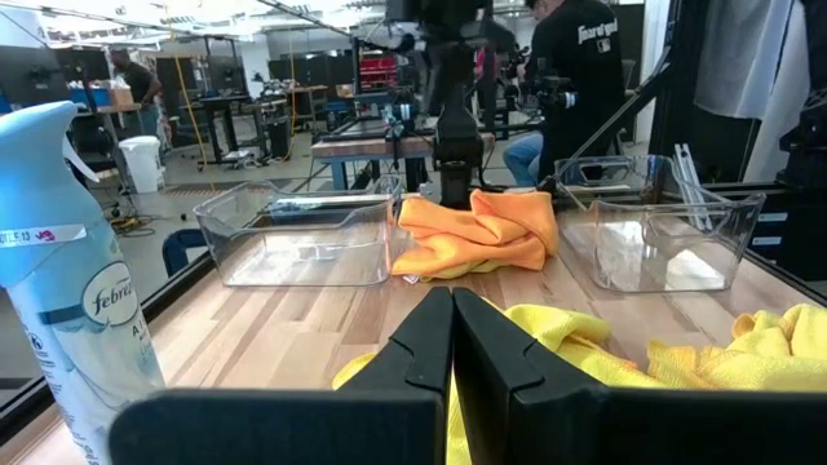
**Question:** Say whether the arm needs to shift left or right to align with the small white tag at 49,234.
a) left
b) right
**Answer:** a

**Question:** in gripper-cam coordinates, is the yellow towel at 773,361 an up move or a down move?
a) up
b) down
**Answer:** b

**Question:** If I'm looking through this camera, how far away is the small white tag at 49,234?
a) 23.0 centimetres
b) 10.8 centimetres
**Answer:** a

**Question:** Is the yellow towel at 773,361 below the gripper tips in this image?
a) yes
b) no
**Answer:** a

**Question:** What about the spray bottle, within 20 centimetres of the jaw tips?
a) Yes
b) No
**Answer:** b

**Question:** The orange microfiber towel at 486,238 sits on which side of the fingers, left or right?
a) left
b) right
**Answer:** b

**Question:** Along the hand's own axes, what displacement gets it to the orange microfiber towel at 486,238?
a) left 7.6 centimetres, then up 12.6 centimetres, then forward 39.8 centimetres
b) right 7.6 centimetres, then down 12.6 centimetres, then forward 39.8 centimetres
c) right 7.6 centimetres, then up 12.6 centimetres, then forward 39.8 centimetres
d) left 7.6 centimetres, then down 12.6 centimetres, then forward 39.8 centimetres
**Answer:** b

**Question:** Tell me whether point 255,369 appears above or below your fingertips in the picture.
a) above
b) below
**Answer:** b

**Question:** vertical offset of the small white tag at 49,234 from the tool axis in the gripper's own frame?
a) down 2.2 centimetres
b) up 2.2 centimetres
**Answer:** a

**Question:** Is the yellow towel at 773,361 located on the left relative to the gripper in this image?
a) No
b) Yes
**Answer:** a

